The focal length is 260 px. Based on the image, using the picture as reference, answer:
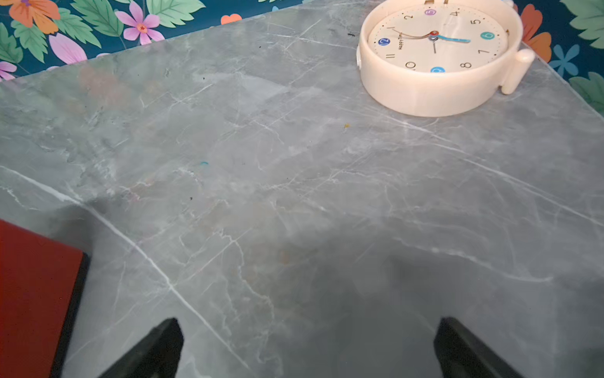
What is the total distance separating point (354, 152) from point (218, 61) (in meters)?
0.211

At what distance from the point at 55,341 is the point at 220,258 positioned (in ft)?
0.353

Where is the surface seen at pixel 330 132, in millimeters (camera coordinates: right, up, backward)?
(26, 45, -223)

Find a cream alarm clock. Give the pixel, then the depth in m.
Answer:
(438, 50), 0.201 m

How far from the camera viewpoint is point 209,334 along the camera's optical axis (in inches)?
6.31

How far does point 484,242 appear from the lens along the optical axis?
0.517ft

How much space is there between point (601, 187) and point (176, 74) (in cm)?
39.5

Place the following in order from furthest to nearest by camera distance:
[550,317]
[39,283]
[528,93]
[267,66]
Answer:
[267,66] > [528,93] > [39,283] > [550,317]

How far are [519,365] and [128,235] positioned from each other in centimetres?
25.9

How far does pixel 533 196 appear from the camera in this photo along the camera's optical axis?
16.5 cm

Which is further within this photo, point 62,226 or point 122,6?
point 122,6

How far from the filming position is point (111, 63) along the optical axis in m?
0.357

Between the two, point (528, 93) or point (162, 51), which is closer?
point (528, 93)

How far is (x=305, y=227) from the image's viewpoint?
0.184 m

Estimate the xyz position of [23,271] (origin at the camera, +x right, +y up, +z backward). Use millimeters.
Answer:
(-161, -44, -155)

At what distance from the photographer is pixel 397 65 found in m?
0.199

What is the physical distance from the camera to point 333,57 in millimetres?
277

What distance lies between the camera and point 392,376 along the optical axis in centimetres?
13.5
